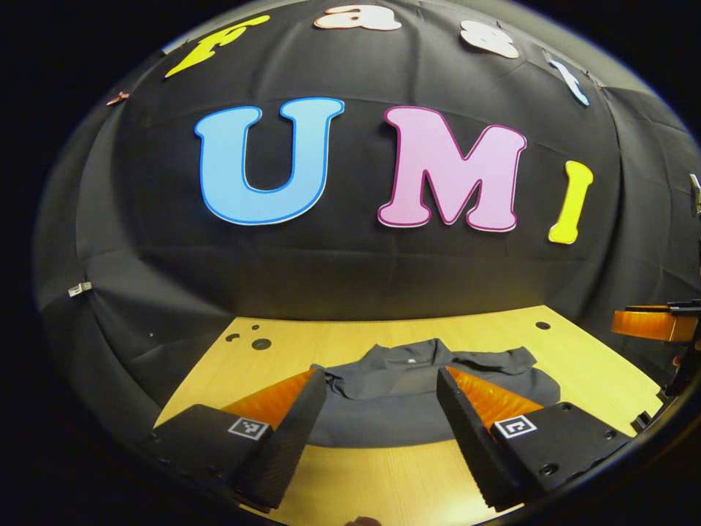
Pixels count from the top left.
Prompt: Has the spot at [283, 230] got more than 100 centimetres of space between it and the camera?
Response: no

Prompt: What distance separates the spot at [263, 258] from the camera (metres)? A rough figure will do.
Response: 0.53

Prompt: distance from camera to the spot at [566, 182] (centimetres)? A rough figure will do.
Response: 42

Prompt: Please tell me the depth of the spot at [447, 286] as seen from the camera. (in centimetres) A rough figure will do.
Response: 58

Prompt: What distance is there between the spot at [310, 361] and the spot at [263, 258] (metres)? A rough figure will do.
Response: 0.29

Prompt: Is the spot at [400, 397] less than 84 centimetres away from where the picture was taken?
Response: yes

